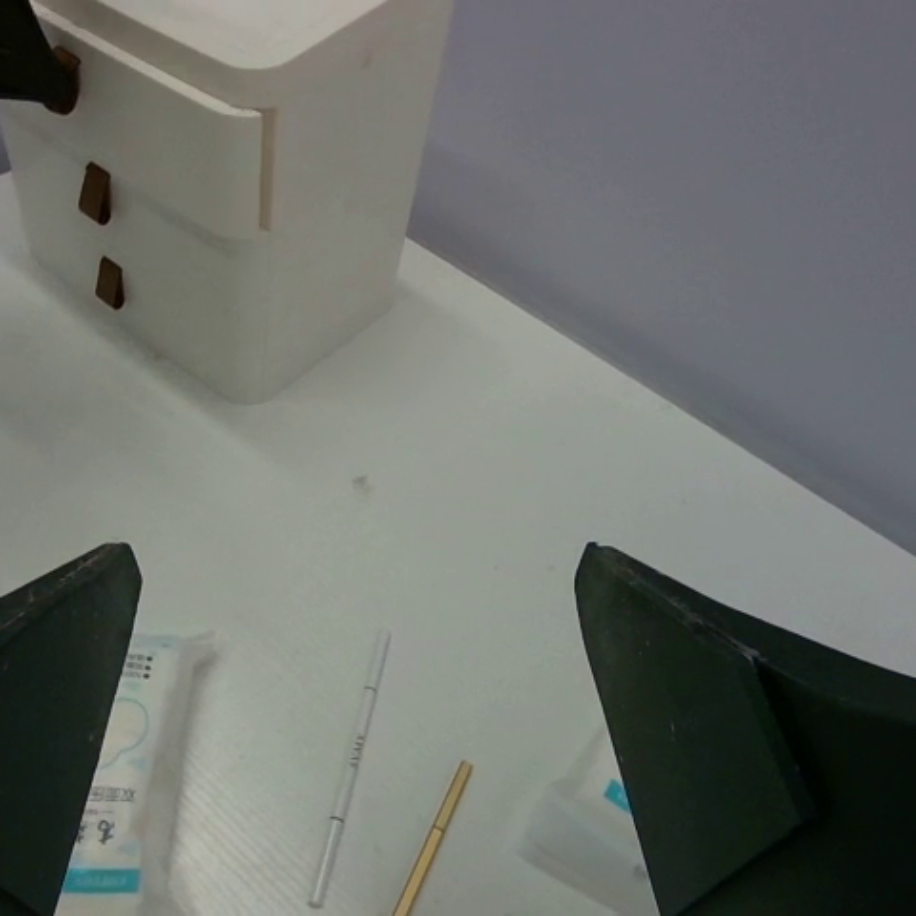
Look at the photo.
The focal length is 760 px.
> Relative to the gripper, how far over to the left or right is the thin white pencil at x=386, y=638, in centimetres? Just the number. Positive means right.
2.0
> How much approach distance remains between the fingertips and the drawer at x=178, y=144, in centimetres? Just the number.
32.0
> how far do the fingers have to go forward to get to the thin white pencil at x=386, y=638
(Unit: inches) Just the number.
5.2
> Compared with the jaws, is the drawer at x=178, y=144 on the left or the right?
left
